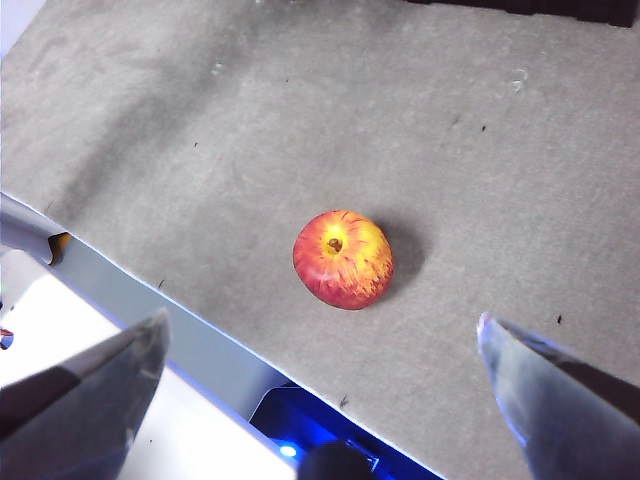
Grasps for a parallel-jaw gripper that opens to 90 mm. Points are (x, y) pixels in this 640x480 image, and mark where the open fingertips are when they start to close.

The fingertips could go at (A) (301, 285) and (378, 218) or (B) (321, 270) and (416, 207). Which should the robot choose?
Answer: A

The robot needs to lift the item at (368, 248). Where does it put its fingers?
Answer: [[305, 303], [387, 219]]

